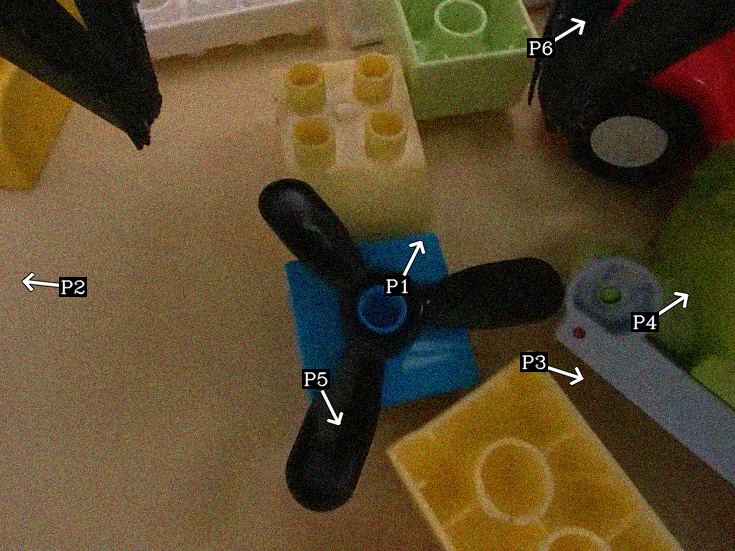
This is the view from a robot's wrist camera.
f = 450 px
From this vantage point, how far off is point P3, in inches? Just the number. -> 4.1
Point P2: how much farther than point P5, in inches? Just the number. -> 1.2
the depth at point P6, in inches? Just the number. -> 3.2
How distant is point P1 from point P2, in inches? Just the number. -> 3.8
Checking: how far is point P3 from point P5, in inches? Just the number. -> 2.4
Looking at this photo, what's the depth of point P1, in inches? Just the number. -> 3.8
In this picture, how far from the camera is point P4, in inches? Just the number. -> 3.3
